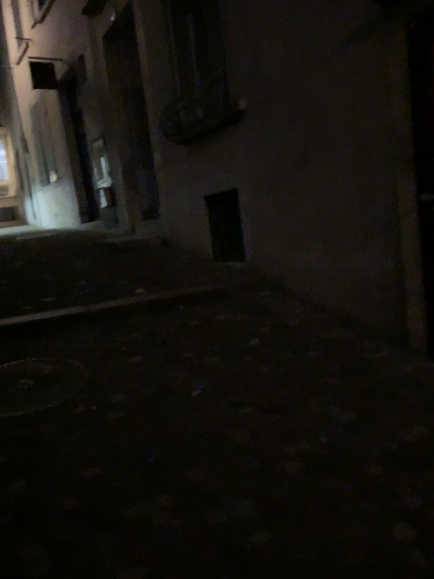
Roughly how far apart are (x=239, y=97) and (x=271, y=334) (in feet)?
7.59

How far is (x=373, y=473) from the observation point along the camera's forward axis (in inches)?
77.2

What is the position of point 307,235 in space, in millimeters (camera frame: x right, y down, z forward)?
(729, -382, 3764)

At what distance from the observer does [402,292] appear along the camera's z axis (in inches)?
117

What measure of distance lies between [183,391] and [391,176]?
1802 millimetres

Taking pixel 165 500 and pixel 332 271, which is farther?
pixel 332 271

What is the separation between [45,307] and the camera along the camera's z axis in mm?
3842

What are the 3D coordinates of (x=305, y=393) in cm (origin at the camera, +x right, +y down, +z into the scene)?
(49, 60, 258)

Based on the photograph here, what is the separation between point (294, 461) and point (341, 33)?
2.67 meters

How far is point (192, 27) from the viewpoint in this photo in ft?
15.3

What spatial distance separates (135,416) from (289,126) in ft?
8.41

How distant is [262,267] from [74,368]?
2212mm

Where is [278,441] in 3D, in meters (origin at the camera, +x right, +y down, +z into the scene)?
(0.28, 0.72, 2.16)

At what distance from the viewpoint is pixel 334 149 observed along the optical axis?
131 inches

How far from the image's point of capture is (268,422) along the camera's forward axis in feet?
7.58

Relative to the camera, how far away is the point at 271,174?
4082 millimetres

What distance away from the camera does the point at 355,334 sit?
10.7 ft

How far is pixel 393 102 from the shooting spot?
9.20 ft

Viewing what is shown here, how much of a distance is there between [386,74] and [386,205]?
0.78 m
